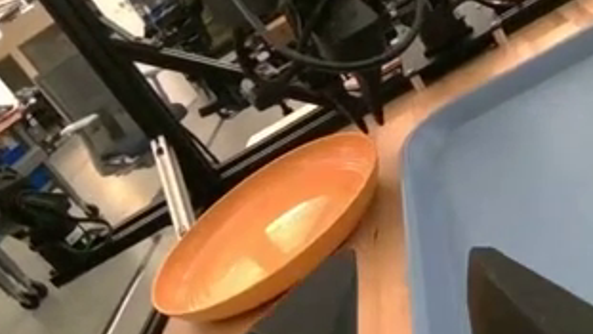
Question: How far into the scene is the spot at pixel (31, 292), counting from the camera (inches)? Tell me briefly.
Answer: It's roughly 157.6 inches from the lens.

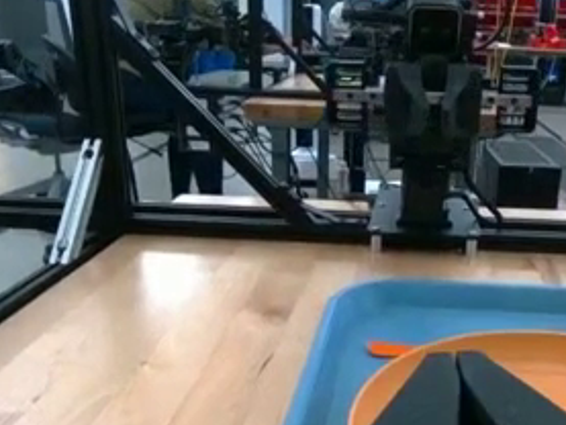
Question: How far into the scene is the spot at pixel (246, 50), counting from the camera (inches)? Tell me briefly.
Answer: It's roughly 102.0 inches from the lens.

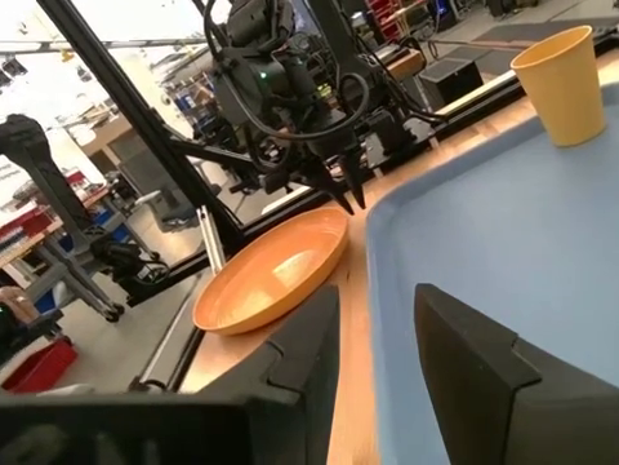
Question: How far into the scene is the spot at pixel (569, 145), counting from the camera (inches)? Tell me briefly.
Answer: It's roughly 17.7 inches from the lens.

